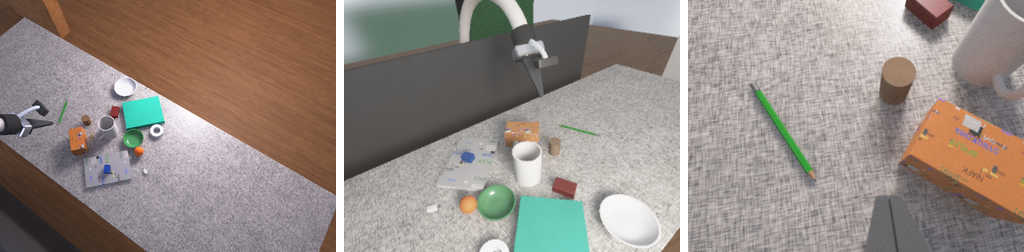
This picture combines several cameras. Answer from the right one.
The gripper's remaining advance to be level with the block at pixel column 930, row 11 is 21.7 centimetres.
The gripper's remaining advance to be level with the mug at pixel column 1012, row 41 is 12.0 centimetres.
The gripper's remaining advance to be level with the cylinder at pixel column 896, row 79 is 13.0 centimetres.
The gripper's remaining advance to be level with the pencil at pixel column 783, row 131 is 13.4 centimetres.
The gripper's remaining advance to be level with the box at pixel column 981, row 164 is 6.8 centimetres.
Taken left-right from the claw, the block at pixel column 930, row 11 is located 7.1 centimetres to the right.
